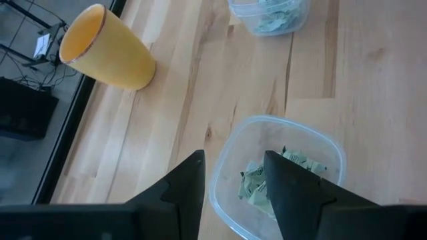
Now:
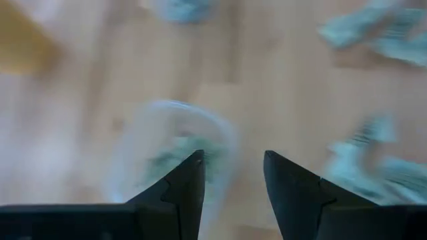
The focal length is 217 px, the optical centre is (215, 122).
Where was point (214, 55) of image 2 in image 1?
[308, 68]
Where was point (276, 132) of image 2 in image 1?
[388, 153]
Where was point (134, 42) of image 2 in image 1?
[225, 57]
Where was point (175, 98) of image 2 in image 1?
[266, 111]
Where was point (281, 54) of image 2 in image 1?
[393, 63]
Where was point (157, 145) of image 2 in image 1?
[247, 157]
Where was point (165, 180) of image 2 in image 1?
on the gripper
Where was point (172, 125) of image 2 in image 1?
[263, 138]
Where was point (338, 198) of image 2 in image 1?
on the gripper
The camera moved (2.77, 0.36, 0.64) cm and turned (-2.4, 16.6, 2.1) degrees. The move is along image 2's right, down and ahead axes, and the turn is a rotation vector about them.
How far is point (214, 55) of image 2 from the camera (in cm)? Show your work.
Same point in image 1: (308, 68)
Lens distortion: small
With the camera's turn undone = (308, 68) rotated by (2.4, -16.6, -2.1) degrees = (239, 61)
Shift in x = 239 - 214 = 25 px
Pixels from centre = 239 - 215 = 24 px
Depth = (focal length * move right - pixels from centre * move ahead) / shift = (217 * 2.77 - 24 * 0.64) / 25 = (601.09 - 15.36) / 25 = 585.73 / 25 = 23.4 cm
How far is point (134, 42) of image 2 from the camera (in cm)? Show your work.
Same point in image 1: (225, 57)
Lens distortion: small
With the camera's turn undone = (225, 57) rotated by (2.4, -16.6, -2.1) degrees = (158, 46)
Shift in x = 158 - 134 = 24 px
Pixels from centre = 158 - 215 = -57 px
Depth = (focal length * move right - pixels from centre * move ahead) / shift = (217 * 2.77 - (-57) * 0.64) / 24 = (601.09 - (-36.48)) / 24 = 637.57 / 24 = 26.6 cm
